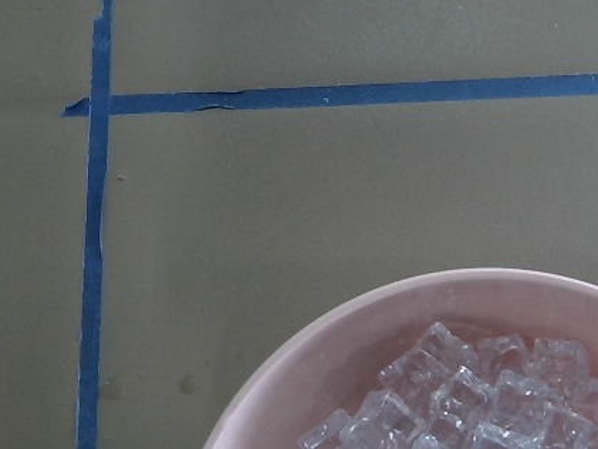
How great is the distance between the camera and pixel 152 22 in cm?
34.4

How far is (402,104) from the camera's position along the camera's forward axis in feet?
1.05

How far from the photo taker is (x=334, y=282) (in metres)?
0.31

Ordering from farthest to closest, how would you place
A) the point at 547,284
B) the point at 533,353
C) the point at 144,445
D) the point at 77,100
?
the point at 77,100 > the point at 144,445 > the point at 533,353 > the point at 547,284

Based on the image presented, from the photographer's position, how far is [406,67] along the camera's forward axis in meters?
0.32

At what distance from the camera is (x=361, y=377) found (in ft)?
0.87

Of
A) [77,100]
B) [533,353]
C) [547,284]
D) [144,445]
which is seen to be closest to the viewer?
[547,284]

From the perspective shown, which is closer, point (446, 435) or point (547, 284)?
point (547, 284)

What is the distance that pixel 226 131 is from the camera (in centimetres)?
33.1

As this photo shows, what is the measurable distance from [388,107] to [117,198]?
141 mm

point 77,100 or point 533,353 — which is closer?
point 533,353

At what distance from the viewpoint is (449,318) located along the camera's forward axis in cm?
25.1

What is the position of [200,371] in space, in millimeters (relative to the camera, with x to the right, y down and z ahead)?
(-46, 70, 316)

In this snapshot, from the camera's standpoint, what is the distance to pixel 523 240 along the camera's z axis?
0.993 ft

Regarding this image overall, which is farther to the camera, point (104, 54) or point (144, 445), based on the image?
point (104, 54)

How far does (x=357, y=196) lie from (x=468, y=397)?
110 mm

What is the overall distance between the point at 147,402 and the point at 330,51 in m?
0.19

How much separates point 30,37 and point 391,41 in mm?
186

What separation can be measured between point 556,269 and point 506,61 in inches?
4.08

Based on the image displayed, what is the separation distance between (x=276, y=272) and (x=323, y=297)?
0.03m

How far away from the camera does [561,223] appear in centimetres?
30.1

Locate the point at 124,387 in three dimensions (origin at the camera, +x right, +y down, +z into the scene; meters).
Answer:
(-0.083, 0.078, 0.321)

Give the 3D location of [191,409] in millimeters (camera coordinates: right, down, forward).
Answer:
(-51, 88, 315)
